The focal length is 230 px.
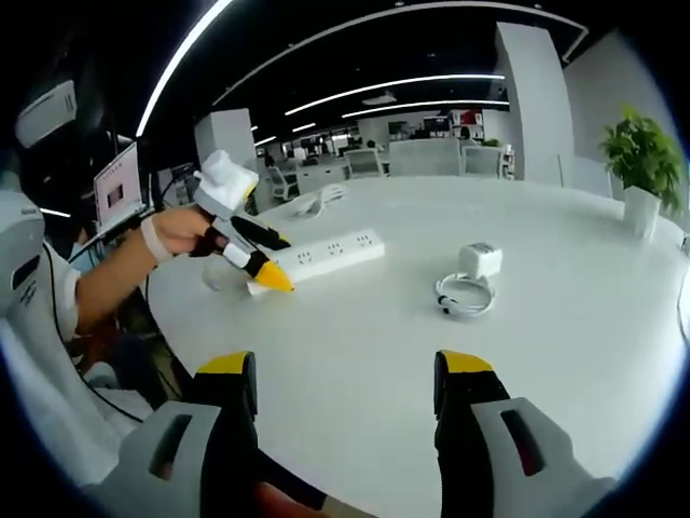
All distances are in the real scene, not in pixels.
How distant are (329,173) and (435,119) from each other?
122.40 inches

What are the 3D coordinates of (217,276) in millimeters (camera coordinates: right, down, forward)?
(-236, 35, 374)

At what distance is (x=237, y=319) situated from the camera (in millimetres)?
250

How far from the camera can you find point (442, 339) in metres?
0.18

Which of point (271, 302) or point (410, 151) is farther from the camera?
point (410, 151)

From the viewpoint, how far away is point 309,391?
0.15m

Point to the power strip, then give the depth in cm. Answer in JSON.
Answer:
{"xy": [323, 254], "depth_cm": 32.0}

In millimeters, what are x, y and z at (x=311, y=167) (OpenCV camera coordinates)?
(-478, -1270, 3023)

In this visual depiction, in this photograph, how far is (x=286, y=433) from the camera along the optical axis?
121 millimetres

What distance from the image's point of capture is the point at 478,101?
3.44 metres

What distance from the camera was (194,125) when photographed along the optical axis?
3.48 m

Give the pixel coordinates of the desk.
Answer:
(561, 324)

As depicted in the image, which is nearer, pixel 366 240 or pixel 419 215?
pixel 366 240

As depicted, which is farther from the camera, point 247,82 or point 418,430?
point 247,82

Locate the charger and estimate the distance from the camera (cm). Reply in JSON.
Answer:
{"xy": [479, 259], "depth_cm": 22.2}

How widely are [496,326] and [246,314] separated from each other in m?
0.28

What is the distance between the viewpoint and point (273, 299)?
28.2cm

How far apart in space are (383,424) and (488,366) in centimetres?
8.5

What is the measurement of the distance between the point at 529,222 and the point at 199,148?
16.939 ft

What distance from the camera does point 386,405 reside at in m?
0.13

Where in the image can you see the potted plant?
[645, 162]
